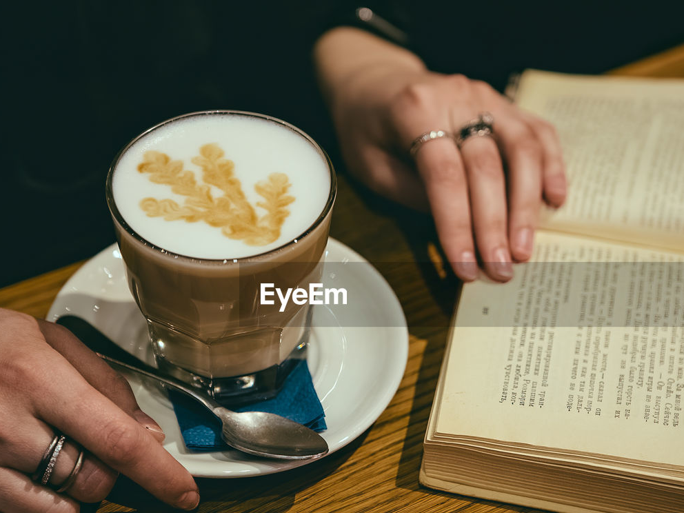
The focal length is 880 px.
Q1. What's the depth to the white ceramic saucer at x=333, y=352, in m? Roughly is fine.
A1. 0.38 m

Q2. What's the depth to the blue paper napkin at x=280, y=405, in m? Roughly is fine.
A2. 0.35 m

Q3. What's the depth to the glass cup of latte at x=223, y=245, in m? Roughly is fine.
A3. 0.31 m

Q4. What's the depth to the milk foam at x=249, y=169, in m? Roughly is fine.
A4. 0.33 m

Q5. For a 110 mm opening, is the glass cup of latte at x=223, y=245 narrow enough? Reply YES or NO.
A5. YES

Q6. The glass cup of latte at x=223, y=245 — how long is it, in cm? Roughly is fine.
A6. 11 cm

